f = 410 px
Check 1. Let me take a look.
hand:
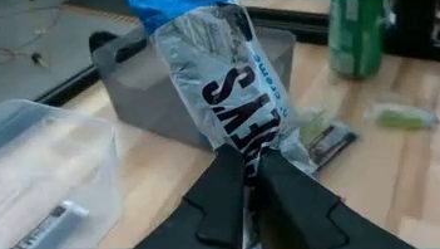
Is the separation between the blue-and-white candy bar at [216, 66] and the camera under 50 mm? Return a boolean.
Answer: False
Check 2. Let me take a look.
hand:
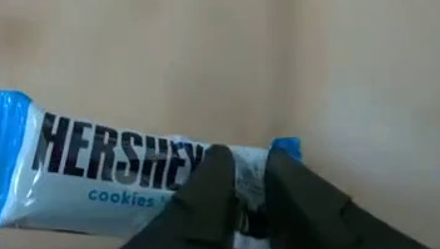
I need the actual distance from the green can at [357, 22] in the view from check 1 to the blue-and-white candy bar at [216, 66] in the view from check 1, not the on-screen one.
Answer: Taking depth into account, the green can at [357, 22] in the view from check 1 and the blue-and-white candy bar at [216, 66] in the view from check 1 are 399 mm apart.
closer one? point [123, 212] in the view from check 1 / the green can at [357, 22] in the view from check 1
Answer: Between point [123, 212] in the view from check 1 and the green can at [357, 22] in the view from check 1, the one closer to the camera is point [123, 212] in the view from check 1.
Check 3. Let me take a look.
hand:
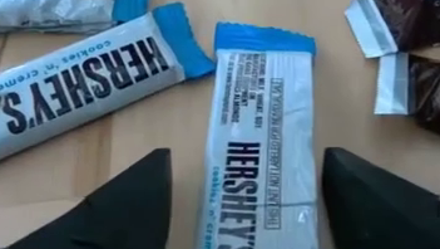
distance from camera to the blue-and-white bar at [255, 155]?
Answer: In this image, the depth of the blue-and-white bar at [255, 155] is roughly 106 mm.
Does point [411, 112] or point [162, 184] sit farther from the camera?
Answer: Between point [411, 112] and point [162, 184], the more distant from the lens is point [411, 112].
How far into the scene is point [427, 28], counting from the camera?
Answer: The distance between the lens and point [427, 28] is 129 mm.
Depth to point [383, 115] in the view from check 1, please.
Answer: Relative to the camera, point [383, 115] in the view from check 1 sits at a depth of 431 mm.
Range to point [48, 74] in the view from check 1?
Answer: Point [48, 74] in the view from check 1 is at a depth of 2474 mm.
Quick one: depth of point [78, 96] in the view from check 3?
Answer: From where the picture was taken, point [78, 96] in the view from check 3 is about 120 mm away.
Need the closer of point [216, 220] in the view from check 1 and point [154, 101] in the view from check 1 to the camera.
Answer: Of point [216, 220] in the view from check 1 and point [154, 101] in the view from check 1, the camera is closer to point [216, 220] in the view from check 1.
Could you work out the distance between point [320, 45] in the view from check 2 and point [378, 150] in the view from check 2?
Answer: Measured in 3D, the distance from point [320, 45] in the view from check 2 to point [378, 150] in the view from check 2 is 29 mm.
